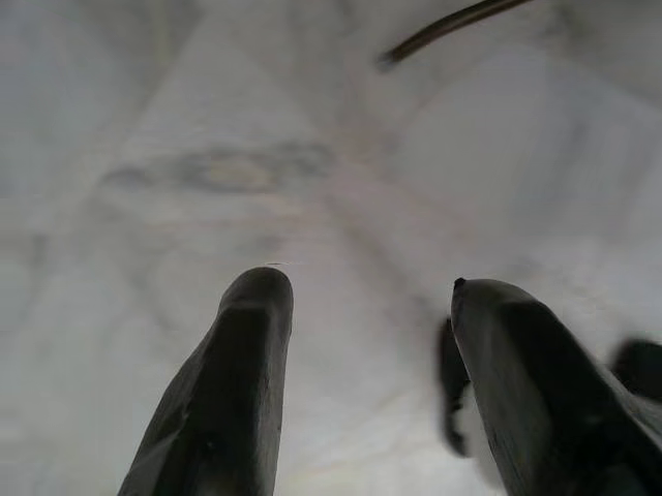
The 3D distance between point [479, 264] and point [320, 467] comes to 39.0cm.
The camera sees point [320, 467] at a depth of 63.4cm.
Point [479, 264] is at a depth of 62.9cm.
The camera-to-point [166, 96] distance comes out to 79.5cm.
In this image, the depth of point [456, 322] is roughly 10.1cm.
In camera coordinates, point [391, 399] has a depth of 62.3cm.
